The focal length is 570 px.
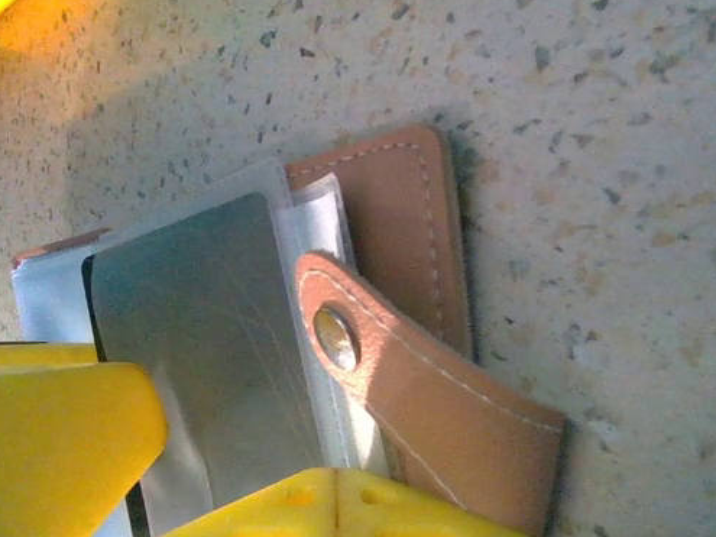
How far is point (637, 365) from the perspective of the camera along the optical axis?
0.07 metres

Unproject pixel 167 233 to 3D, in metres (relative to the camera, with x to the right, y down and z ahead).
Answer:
(-0.039, -0.007, 0.113)

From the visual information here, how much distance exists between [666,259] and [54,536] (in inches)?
3.51

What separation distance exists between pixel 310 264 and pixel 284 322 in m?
0.02

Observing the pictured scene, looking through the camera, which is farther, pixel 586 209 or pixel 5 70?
pixel 5 70

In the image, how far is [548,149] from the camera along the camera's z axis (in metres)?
0.08

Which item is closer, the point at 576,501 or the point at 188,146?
the point at 576,501

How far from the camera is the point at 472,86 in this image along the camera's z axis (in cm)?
8.4

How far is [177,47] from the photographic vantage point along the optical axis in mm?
131

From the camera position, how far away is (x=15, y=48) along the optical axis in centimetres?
19.7

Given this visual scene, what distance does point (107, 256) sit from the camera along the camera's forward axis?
0.13m

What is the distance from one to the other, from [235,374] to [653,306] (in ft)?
0.23

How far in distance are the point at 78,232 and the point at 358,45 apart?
11.2cm

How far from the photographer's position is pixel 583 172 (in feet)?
0.24

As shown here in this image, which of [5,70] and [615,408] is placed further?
[5,70]

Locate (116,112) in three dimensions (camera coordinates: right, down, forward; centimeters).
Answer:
(-6.5, -4.2, 15.1)

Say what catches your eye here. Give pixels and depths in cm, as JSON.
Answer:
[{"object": "snap strap", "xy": [350, 342], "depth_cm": 7.8}]

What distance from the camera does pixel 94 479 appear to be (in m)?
0.09
